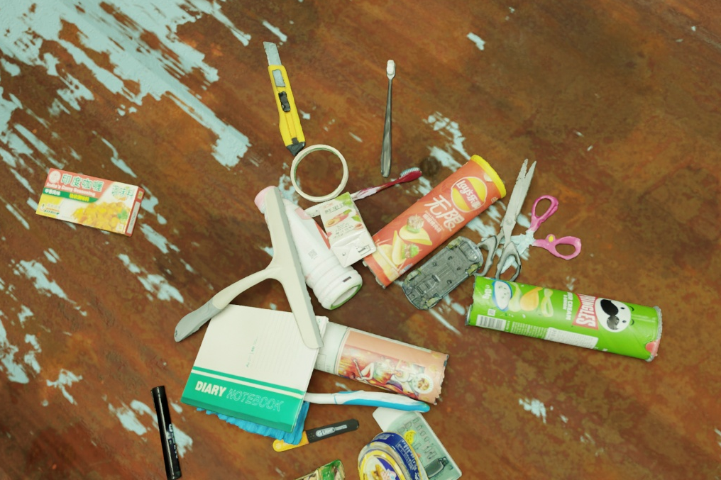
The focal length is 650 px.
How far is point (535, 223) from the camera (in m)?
0.896
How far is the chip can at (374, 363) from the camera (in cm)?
88.1
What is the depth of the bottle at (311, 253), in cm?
92.7
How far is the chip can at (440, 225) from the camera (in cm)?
90.1
